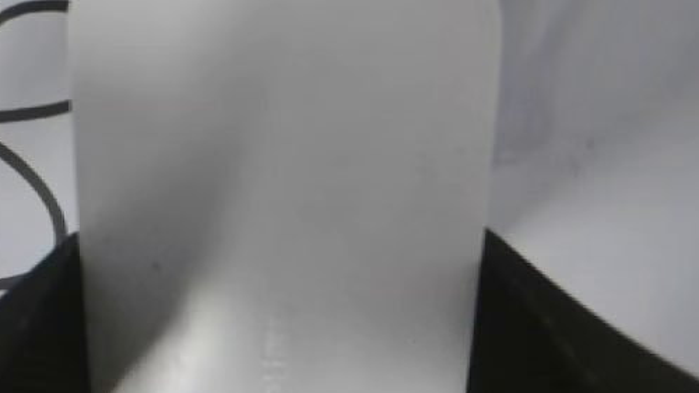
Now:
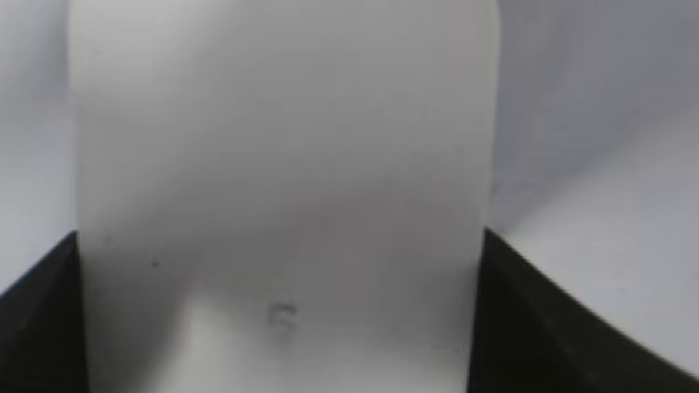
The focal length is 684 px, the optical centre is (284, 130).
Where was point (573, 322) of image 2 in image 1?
on the gripper
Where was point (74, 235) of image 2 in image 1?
on the gripper
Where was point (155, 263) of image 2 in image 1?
moved
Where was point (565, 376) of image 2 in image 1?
on the gripper
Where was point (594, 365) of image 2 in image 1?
on the gripper
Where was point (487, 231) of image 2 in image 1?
on the gripper
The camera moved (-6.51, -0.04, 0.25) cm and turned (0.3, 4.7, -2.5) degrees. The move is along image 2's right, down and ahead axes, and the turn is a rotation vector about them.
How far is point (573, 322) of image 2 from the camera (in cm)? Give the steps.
Same point in image 1: it moves with the camera, so can't triangulate
Depth by eye ≈ 8.6 cm
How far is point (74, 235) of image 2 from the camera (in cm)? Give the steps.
Same point in image 1: it moves with the camera, so can't triangulate
Depth by eye ≈ 11.2 cm
